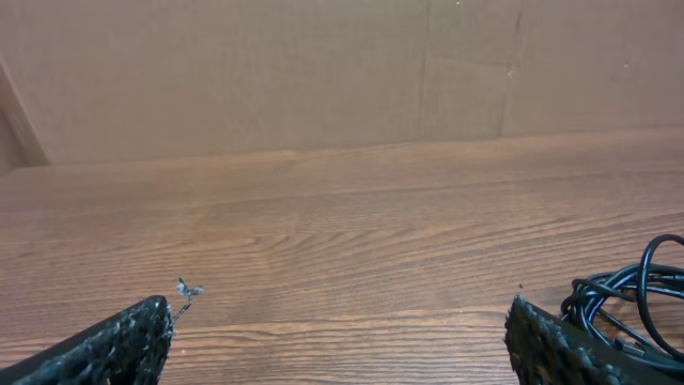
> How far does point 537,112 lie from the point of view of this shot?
Roughly 606 mm
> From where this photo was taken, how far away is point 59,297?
Roughly 335 mm
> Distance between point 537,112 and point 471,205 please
Roughly 296 mm
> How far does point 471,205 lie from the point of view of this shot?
Roughly 432 mm
